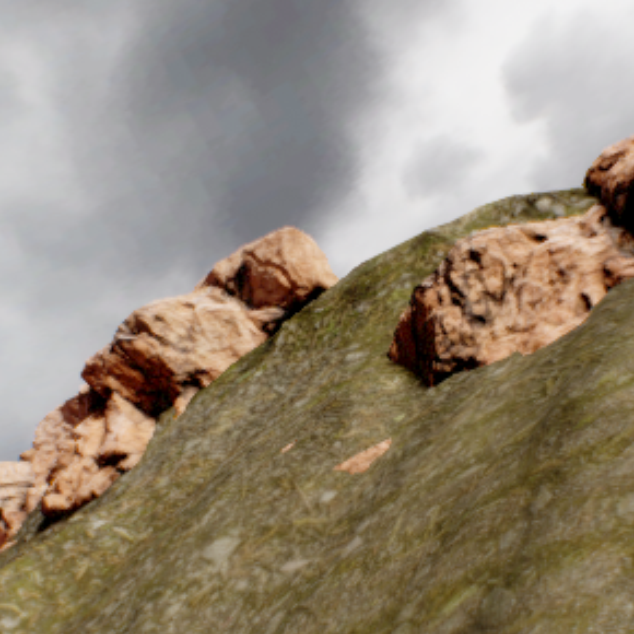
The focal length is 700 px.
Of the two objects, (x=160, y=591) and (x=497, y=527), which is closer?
(x=497, y=527)

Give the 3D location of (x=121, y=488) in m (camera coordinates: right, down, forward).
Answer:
(-15.08, 13.65, 54.50)

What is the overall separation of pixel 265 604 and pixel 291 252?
49725 mm

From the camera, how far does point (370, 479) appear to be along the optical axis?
26211 mm

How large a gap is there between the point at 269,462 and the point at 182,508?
7.14 m

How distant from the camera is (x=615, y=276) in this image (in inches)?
1111

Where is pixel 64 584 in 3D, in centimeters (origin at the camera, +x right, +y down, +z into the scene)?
(-1279, 1384, 3544)

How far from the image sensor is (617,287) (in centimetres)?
2717

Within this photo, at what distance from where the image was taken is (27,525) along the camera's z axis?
66.2 meters

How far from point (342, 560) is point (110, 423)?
4876 centimetres

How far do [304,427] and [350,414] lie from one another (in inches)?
131

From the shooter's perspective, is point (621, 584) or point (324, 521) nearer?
point (621, 584)

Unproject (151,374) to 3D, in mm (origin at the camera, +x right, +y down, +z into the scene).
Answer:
(-15323, 5857, 66689)

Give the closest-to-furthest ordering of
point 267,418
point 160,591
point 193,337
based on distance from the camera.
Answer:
point 160,591, point 267,418, point 193,337

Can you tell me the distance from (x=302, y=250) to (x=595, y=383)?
53104 millimetres

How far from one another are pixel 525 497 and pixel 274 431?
26.4 metres

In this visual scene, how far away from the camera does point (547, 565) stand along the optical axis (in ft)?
38.9

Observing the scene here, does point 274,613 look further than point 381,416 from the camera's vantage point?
No

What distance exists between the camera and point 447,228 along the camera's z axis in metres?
60.3

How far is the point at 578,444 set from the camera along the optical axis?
1531cm

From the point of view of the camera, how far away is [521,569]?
12.4 m

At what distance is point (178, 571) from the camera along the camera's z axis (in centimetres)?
2777

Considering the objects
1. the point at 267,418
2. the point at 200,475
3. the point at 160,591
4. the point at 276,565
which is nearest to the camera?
the point at 276,565
